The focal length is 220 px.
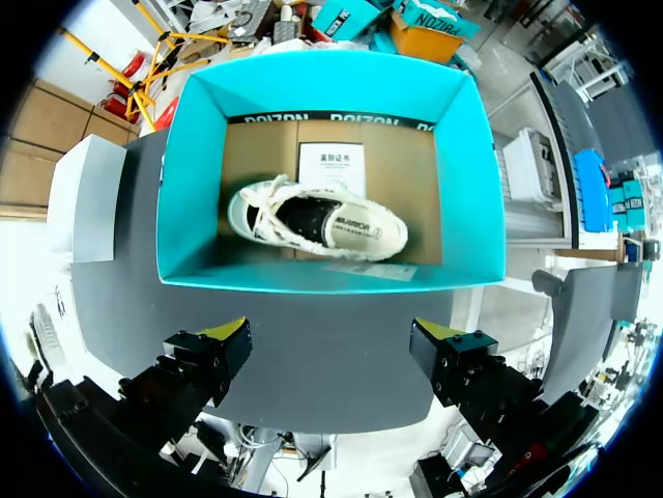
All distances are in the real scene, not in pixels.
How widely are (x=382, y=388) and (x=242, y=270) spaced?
33.8 centimetres

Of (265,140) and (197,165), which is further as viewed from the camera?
(265,140)

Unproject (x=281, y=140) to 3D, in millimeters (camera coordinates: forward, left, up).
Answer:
(341, 87, 182)

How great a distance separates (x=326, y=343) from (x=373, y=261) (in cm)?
16.5

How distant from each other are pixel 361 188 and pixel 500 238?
0.739 feet

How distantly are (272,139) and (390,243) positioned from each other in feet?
0.860

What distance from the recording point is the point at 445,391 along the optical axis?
2.73 inches

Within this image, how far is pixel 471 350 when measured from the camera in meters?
0.065

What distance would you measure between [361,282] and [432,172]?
0.845ft

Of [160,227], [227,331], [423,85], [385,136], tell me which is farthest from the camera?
[385,136]

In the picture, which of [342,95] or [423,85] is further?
[342,95]

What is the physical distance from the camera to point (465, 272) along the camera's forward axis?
10.29 inches

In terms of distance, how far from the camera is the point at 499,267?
7.90 inches

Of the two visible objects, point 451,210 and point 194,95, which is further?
point 451,210

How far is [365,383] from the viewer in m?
0.353

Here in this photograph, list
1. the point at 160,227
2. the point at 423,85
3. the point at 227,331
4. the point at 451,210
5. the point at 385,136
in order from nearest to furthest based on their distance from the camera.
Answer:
1. the point at 227,331
2. the point at 160,227
3. the point at 423,85
4. the point at 451,210
5. the point at 385,136

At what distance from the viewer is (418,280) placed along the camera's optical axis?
0.214 m

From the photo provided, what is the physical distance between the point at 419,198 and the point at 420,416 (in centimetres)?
47.2

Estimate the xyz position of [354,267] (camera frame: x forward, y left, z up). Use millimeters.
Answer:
(272, -29, -27)

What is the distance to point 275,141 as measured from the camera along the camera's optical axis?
34.1cm

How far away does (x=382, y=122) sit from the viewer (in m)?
0.332

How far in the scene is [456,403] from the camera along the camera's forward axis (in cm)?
6.0

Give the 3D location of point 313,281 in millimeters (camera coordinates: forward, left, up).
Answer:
(217, 18, -36)
